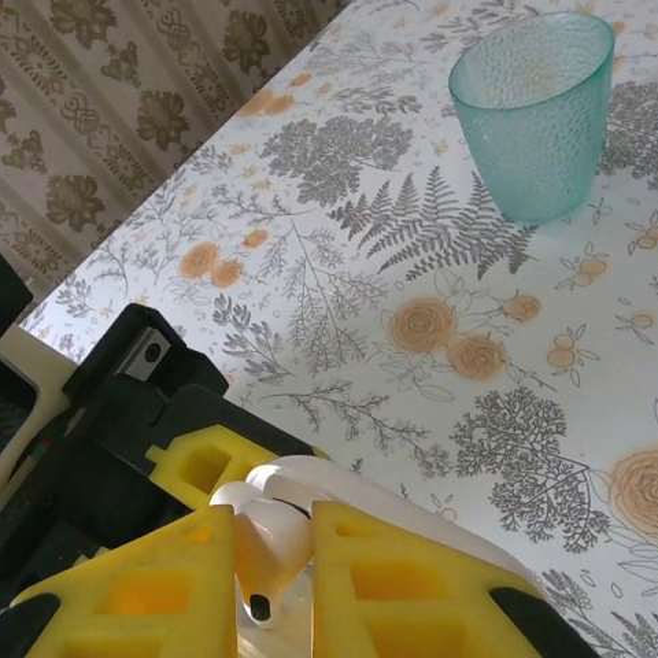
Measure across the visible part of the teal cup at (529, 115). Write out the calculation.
True size ≈ 7.5 cm
Opposite edges: (456, 109), (604, 122)
Size in pixels = √((604 - 456)² + (122 - 109)²) = 149 px
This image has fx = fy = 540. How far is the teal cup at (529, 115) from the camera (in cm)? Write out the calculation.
Depth = focal length · true size / size in pixels = 540 · 7.5 / 149 = 27.2 cm
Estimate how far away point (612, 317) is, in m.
0.280
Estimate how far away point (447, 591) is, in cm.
6.5
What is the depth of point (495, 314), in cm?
31.2
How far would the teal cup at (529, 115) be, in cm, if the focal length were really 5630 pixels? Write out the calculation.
Depth = focal length · true size / size in pixels = 5630 · 7.5 / 149 = 283.4 cm
